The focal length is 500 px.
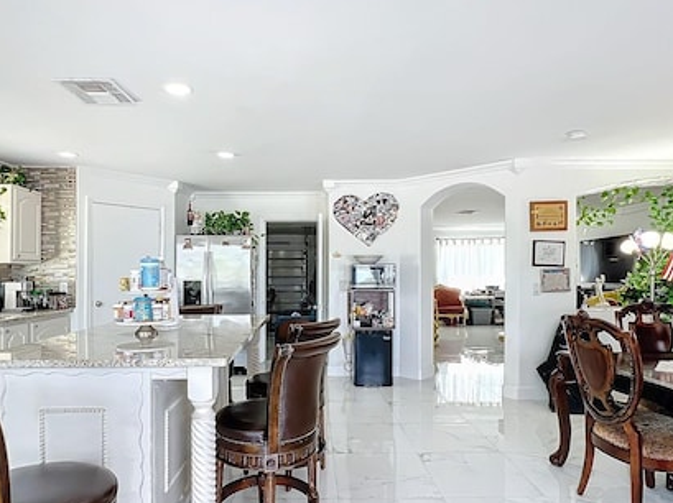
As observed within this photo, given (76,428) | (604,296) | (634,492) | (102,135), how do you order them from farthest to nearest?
1. (604,296)
2. (102,135)
3. (634,492)
4. (76,428)

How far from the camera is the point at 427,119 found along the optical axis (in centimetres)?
360

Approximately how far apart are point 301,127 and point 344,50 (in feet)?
4.44

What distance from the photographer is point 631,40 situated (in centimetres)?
241

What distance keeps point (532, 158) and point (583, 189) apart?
609 mm

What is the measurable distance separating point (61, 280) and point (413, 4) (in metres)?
4.55

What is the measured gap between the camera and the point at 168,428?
2123 millimetres

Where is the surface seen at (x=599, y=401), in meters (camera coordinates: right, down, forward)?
(1.38, 0.80, 2.67)

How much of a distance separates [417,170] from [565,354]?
263 cm

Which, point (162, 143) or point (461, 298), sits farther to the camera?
point (461, 298)

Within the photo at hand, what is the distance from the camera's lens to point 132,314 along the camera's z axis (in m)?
2.51

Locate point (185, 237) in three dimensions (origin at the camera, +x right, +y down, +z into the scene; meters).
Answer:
(-1.87, -0.16, 6.08)

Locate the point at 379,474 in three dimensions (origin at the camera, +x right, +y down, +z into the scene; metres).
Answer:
(0.26, 1.40, 3.08)

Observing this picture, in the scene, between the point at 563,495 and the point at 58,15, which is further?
the point at 563,495

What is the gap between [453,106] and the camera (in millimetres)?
3327

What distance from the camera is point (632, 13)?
2170 mm

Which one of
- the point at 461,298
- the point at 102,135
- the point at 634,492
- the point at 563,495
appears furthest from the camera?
the point at 461,298

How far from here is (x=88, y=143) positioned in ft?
13.7

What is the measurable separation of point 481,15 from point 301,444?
1.97 m

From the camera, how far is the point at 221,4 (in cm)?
201

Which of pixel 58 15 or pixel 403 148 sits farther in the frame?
pixel 403 148

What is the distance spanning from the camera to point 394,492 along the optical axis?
2.83 meters

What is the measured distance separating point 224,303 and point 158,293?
11.6 feet
